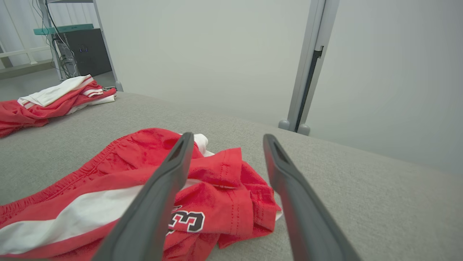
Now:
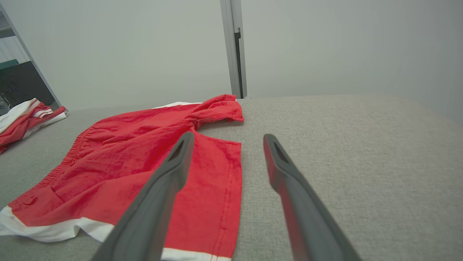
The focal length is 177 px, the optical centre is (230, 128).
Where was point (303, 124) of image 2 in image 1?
[405, 224]
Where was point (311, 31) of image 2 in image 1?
[415, 72]
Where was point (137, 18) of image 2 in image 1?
[211, 11]
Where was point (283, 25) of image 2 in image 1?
[381, 56]
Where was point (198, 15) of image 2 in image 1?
[278, 21]
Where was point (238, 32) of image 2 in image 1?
[319, 50]
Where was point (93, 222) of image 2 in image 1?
out of view
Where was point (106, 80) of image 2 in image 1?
[162, 66]
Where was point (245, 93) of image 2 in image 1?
[303, 120]
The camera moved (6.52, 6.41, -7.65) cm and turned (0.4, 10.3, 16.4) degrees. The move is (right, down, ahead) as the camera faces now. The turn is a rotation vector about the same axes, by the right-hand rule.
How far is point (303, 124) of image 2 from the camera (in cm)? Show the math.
In image 1: (405, 224)
Lens distortion: too large to triangulate
Estimated depth ≈ 30.6 cm
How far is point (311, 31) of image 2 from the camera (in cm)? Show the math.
In image 1: (415, 72)
Lens distortion: too large to triangulate
Estimated depth ≈ 58.2 cm
